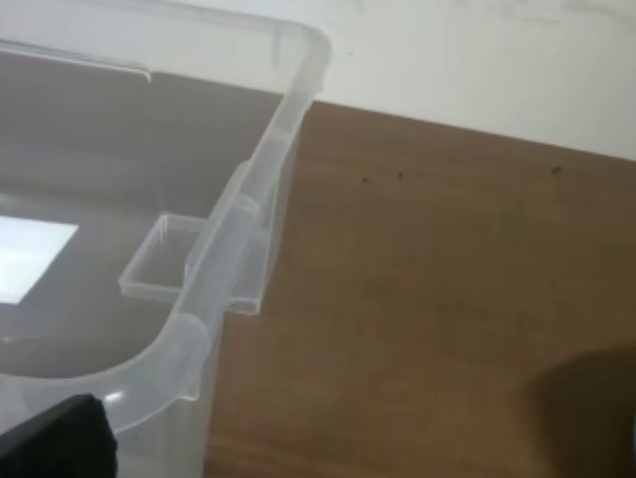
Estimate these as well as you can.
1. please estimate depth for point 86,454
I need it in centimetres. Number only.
9.2
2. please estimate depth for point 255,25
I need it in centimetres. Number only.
36.5
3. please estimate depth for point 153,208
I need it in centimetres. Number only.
43.2
